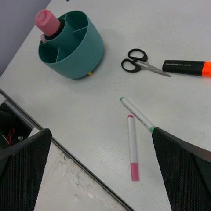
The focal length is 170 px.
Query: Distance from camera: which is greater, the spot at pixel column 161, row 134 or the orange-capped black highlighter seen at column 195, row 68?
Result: the orange-capped black highlighter seen at column 195, row 68
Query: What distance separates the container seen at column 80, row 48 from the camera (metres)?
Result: 0.362 metres
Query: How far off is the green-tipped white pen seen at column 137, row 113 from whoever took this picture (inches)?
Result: 13.4 inches
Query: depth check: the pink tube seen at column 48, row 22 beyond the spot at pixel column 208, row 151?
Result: yep
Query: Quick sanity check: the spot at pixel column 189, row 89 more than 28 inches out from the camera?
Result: nope
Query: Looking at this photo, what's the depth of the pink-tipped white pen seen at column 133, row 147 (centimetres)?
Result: 32.2 centimetres
